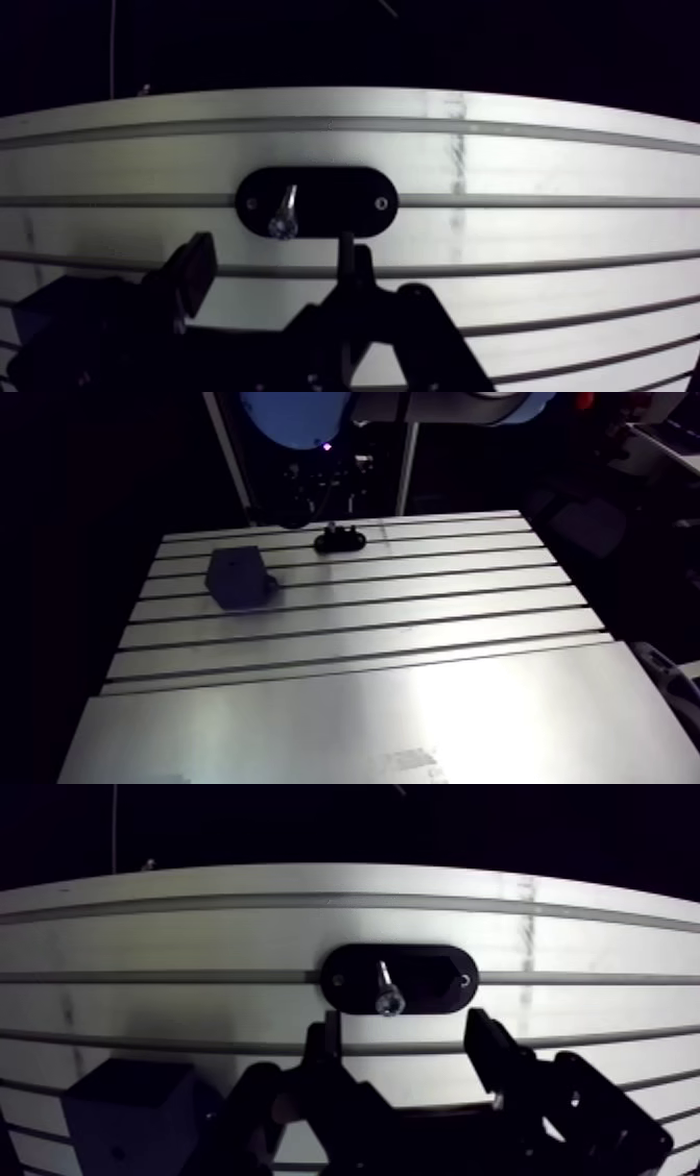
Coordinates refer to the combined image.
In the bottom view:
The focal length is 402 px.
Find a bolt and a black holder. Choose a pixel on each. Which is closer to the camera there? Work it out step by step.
Bolt: pixel (387, 991), depth ~ 21.0 cm
Black holder: pixel (443, 980), depth ~ 25.0 cm
Depths: 21.0 < 25.0
Closer to the camera: bolt
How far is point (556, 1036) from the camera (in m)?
0.272
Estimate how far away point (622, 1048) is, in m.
0.277
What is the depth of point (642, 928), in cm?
25.8
